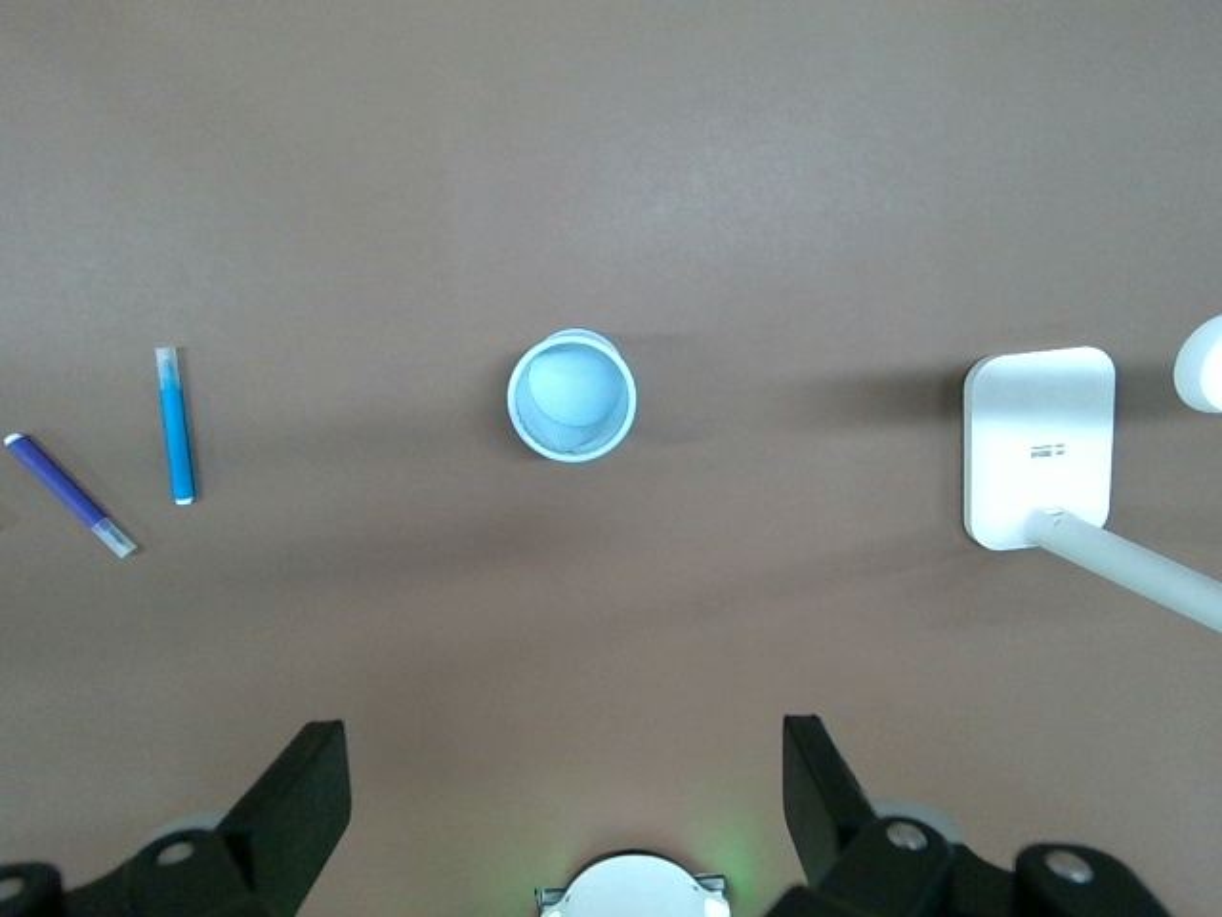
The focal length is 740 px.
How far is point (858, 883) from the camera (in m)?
0.09
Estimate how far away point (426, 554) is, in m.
0.64
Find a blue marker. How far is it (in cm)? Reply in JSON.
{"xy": [23, 447], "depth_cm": 60.8}
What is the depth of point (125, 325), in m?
0.60
